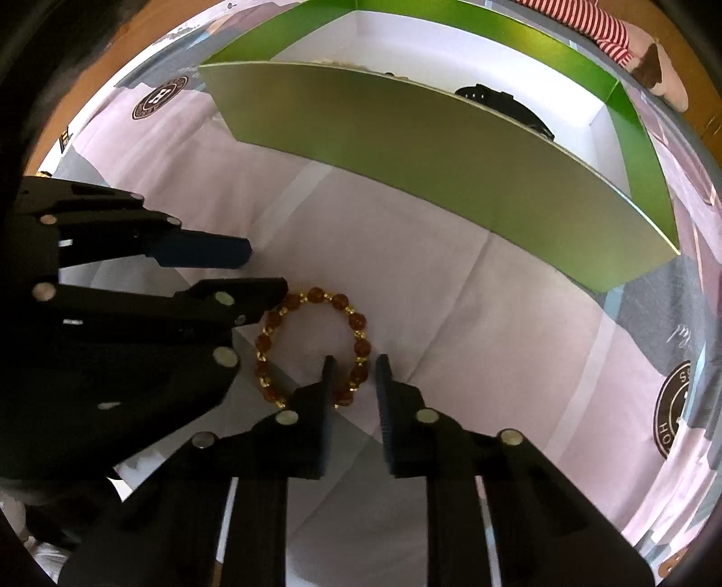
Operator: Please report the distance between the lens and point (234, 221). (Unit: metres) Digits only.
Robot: 0.148
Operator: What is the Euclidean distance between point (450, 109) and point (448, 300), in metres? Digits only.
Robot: 0.087
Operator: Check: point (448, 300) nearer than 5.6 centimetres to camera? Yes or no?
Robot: no
